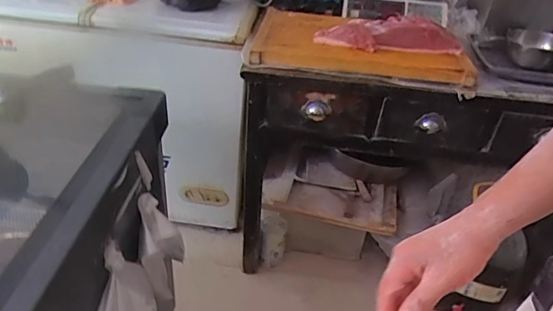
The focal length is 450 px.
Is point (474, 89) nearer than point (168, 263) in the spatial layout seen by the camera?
No

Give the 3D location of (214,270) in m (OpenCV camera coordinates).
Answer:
(-0.248, 0.457, 1.775)

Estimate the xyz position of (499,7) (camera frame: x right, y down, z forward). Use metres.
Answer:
(0.740, -0.493, 1.545)

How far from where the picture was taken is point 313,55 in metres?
1.318

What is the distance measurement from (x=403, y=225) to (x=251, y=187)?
2.071 feet

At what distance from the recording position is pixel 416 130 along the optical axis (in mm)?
1344

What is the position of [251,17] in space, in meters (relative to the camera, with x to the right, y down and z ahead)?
(-0.089, -0.490, 1.609)

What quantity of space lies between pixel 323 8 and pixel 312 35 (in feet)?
1.079

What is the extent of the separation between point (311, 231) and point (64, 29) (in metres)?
1.158

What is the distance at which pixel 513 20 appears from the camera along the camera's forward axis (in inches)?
62.25

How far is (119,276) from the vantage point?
811 mm

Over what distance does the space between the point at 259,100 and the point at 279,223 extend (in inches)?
24.50

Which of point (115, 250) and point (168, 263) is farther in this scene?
point (168, 263)

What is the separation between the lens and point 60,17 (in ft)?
4.600

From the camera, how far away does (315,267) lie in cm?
184.8

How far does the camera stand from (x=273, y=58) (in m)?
1.294

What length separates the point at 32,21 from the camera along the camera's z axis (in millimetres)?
1400

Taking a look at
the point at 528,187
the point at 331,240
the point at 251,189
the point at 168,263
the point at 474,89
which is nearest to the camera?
the point at 528,187

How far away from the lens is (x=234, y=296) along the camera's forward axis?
1761 mm

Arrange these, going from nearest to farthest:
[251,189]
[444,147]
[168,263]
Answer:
[168,263] → [444,147] → [251,189]

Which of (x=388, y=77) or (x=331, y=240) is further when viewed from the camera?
(x=331, y=240)

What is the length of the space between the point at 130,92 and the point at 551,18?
1402 mm

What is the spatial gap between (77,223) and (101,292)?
0.443 feet
